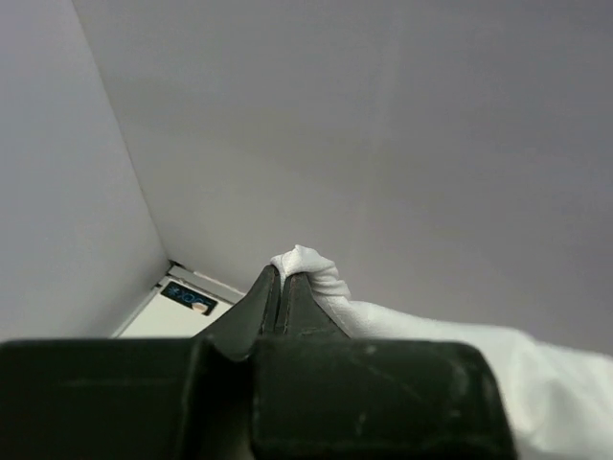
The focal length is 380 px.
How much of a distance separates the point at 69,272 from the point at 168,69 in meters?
0.345

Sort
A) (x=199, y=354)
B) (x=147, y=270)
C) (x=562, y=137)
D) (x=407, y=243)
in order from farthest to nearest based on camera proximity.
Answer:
1. (x=147, y=270)
2. (x=407, y=243)
3. (x=562, y=137)
4. (x=199, y=354)

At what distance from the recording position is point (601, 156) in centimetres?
30.2

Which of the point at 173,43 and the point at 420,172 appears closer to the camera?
the point at 420,172

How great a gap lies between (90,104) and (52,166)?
9.7 cm

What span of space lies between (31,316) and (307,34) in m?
0.532

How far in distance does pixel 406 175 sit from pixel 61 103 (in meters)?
0.433

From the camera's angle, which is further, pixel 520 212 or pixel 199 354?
pixel 520 212

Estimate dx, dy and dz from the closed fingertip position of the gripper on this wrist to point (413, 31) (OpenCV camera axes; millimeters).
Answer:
(99, -183, 157)

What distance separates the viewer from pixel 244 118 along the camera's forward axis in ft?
1.457

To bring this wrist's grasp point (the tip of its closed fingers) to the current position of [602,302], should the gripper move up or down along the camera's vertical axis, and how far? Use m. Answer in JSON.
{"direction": "down", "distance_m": 0.054}

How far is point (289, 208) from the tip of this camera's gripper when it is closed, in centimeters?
36.3

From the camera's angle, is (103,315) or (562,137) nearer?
(562,137)

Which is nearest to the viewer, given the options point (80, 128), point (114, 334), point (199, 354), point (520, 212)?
point (199, 354)

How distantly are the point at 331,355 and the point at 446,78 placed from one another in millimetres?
340

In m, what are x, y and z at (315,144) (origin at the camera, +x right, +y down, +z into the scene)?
(0.018, -0.100, 0.422)

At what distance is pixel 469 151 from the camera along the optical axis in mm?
348

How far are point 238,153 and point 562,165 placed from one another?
1.147 ft

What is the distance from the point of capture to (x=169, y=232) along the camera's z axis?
27.64 inches

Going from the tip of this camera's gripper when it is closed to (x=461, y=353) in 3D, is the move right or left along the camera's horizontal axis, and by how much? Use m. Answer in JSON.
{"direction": "right", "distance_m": 0.020}

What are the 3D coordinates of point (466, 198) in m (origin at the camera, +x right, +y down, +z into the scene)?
(0.170, -0.035, 0.380)

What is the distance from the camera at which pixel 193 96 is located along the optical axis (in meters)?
0.457

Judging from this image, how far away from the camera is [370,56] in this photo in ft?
1.095

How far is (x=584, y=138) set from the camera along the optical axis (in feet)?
0.979

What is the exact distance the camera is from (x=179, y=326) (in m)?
0.662

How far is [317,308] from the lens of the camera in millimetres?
100

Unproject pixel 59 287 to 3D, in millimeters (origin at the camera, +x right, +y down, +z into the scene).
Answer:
(-362, 81, 562)
